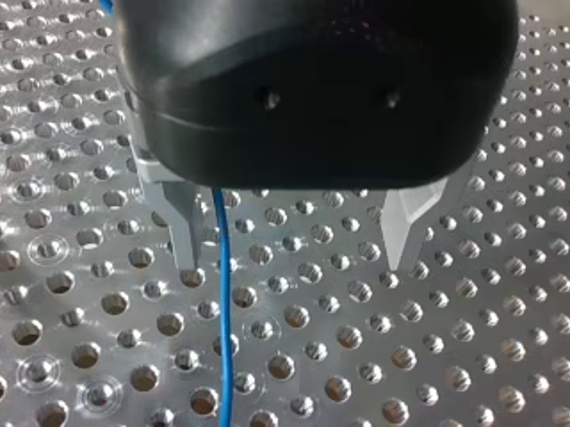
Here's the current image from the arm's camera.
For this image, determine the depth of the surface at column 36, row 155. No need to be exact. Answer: 8 inches.
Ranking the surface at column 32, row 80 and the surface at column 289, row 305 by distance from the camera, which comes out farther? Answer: The surface at column 32, row 80.
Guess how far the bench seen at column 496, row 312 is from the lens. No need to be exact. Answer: 8 inches.
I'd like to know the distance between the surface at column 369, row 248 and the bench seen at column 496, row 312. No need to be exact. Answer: 2 inches.
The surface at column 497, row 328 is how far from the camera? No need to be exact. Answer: 8 inches.
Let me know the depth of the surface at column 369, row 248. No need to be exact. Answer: 9 inches.
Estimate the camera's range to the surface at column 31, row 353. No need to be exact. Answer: 6 inches.
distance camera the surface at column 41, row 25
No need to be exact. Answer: 10 inches.
